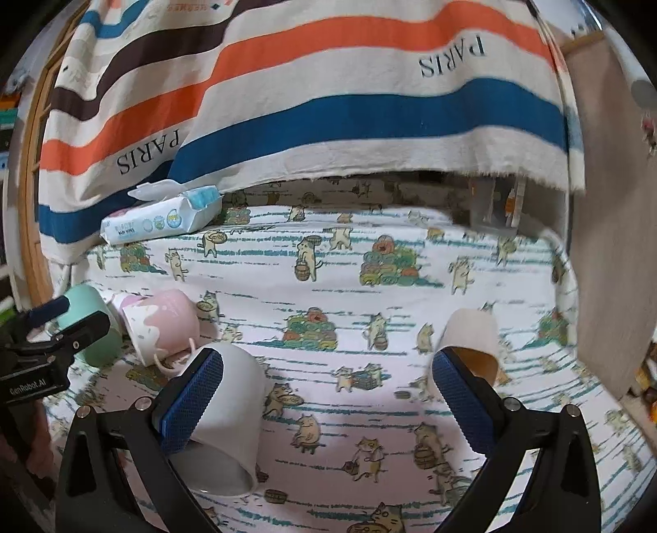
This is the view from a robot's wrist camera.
Next, the distance between the spot at 464,107 and the spot at 153,185. (Unit: mm) Number only.

451

Next, the distance between the spot at 484,324 and the spot at 441,193. (Unit: mm) Number only.

276

Next, the distance between the spot at 122,272 and the spot at 344,190. (Unit: mm) Number only.

427

The spot at 344,190 farther than the spot at 464,107 by in mm? Number only.

205

checking depth order, the spot at 122,272 or the spot at 441,193 nearer the camera?

spot at 122,272

